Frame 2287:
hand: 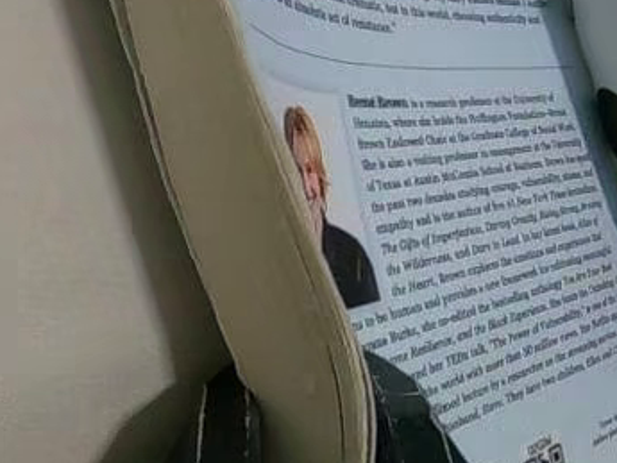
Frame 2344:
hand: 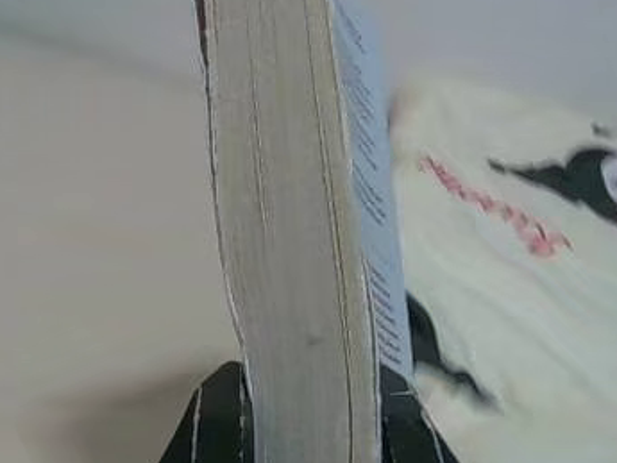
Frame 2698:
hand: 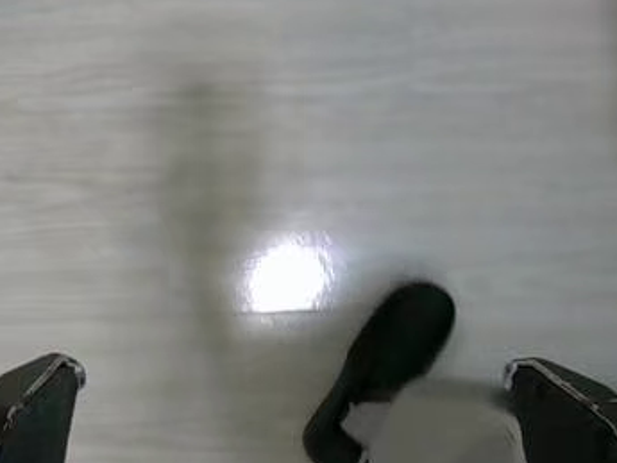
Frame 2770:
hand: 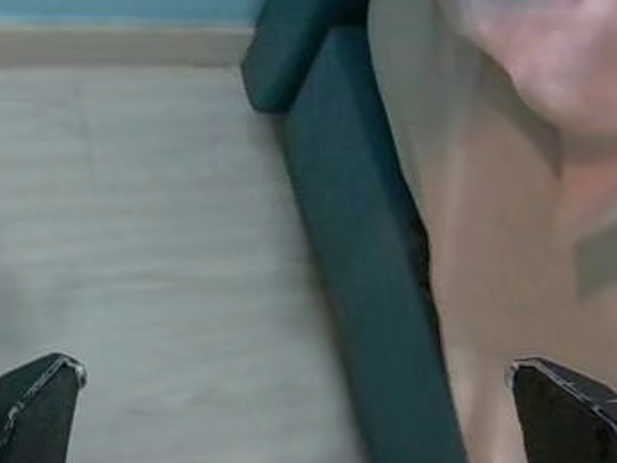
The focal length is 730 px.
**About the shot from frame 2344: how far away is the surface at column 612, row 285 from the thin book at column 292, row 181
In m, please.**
0.523

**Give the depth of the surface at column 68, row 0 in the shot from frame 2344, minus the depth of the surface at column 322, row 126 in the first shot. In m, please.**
0.712

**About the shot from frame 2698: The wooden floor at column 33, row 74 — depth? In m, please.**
0.612

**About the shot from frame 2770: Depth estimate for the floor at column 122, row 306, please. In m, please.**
0.779

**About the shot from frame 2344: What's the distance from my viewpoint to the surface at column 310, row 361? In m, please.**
0.085

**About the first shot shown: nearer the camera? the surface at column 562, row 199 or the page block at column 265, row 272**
page block at column 265, row 272

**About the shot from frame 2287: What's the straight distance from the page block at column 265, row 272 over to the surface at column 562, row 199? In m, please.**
0.091

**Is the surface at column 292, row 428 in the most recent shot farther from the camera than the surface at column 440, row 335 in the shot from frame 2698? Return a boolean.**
True

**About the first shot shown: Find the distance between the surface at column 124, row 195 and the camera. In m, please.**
0.103

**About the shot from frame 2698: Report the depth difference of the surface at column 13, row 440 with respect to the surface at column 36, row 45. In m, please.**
-0.534

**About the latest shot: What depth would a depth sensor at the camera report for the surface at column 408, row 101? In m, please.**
0.616

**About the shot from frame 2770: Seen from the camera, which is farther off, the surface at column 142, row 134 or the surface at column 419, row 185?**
surface at column 142, row 134

